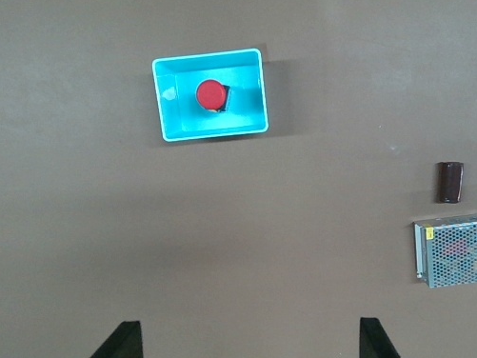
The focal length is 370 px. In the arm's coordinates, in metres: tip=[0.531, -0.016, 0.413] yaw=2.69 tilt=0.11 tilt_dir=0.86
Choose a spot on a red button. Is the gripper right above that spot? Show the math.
Red button: pixel (210, 94)
Spot straight below the gripper: (277, 176)
Gap right in the picture ≈ -0.084 m
Gap up in the picture ≈ 0.122 m
Picture right, in the arm's axes = (cos(yaw), sin(yaw)) = (cos(2.69), sin(2.69)) = (-0.900, 0.436)
Picture up, in the arm's axes = (-sin(yaw), cos(yaw)) = (-0.436, -0.900)
Move = gap right · picture right + gap up · picture up = -0.084 · (-0.900, 0.436) + 0.122 · (-0.436, -0.900) = (0.022, -0.146) m
Target = tip + move = (0.531, -0.016) + (0.022, -0.146) = (0.553, -0.162) m
Distance to move = √(0.022² + (-0.146)²) = 0.148 m
Lined up (within 0.02 m)? 0.148 ≥ 0.02, so no
